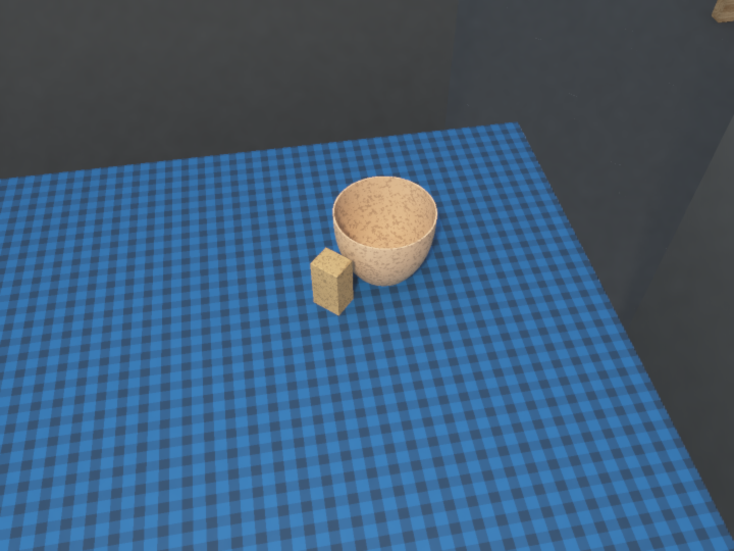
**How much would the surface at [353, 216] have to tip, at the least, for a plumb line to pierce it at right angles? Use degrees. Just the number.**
77

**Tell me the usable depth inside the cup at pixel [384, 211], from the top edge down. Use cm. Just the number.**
7

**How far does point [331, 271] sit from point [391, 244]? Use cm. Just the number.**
11

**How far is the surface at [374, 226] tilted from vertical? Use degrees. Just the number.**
24

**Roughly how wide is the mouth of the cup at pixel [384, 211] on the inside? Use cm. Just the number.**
9

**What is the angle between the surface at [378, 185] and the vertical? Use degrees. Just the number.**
1

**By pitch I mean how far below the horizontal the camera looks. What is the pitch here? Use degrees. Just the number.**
50

